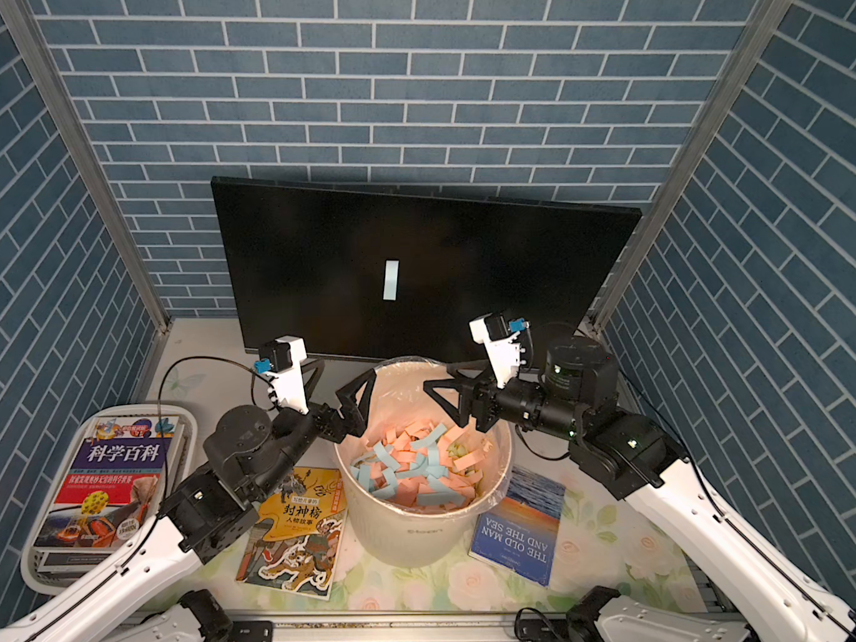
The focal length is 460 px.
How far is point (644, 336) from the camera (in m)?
1.094
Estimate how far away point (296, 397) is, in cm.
55.1
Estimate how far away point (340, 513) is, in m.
0.865
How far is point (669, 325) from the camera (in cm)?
99.9
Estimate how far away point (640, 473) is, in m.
0.457
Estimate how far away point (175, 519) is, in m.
0.484
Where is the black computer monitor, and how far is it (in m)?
(364, 273), 0.745 m
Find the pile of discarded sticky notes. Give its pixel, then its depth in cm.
(421, 465), 80.4 cm
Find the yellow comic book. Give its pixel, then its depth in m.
(293, 546), 0.838 m
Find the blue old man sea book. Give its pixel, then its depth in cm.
(517, 530), 86.2 cm
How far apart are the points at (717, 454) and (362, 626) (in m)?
0.726
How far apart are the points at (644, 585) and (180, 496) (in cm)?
80.9
